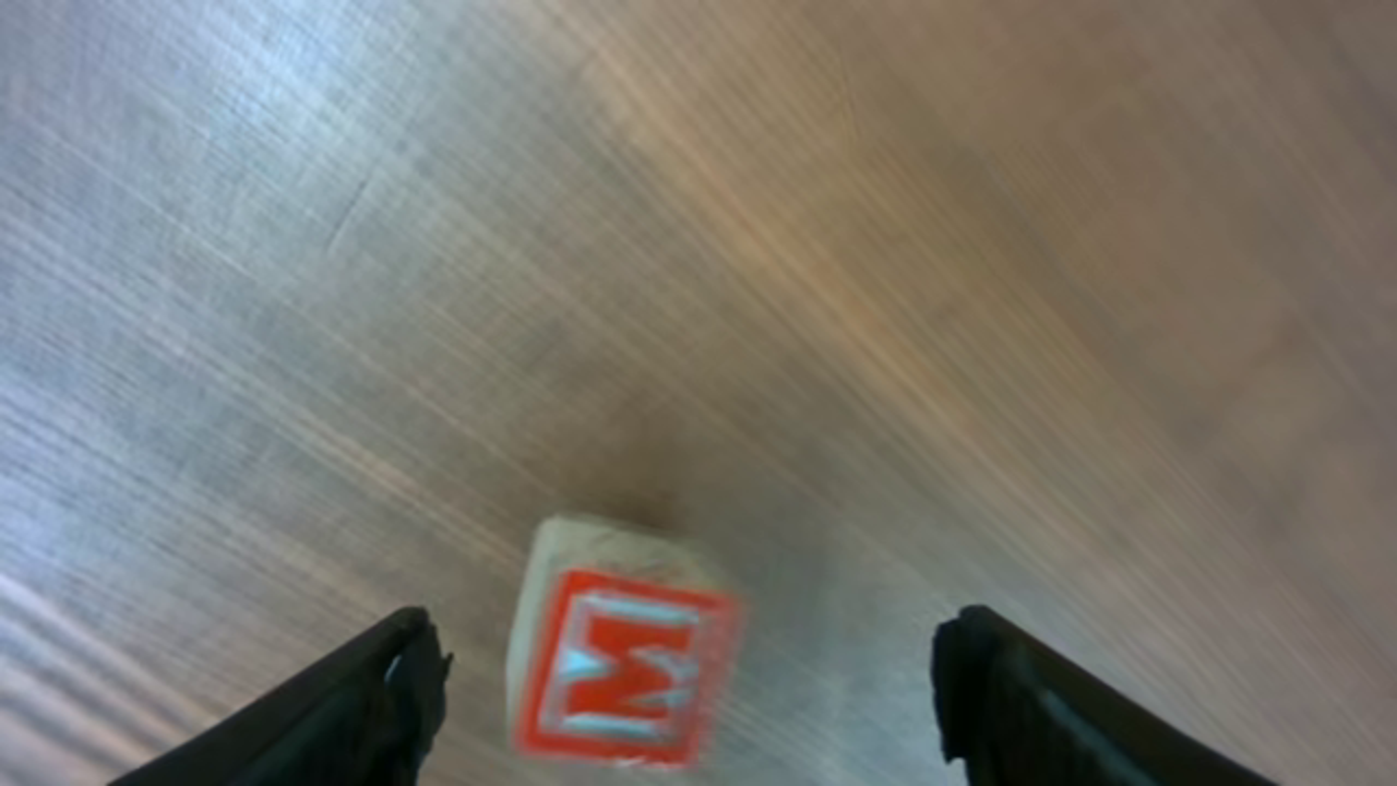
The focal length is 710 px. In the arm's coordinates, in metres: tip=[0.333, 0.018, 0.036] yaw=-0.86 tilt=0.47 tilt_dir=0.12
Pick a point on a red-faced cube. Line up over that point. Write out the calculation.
Red-faced cube: at (634, 662)
Spot straight below the gripper: (661, 593)
Gap right in the image ≈ -0.005 m
Gap up in the image ≈ -0.012 m
Image right, in the arm's axes = (cos(yaw), sin(yaw)) = (cos(-0.86), sin(-0.86)) = (0.652, -0.758)
Image up, in the arm's axes = (-sin(yaw), cos(yaw)) = (0.758, 0.652)
Move = gap right × image right + gap up × image up = -0.005 × (0.652, -0.758) + (-0.012) × (0.758, 0.652) = (-0.012, -0.004) m
New position = tip + move = (0.333, 0.018) + (-0.012, -0.004) = (0.321, 0.014) m
Distance to move = √((-0.012)² + (-0.004)²) = 0.013 m
Lined up already (within 0.02 m)? 0.013 < 0.02, so yes
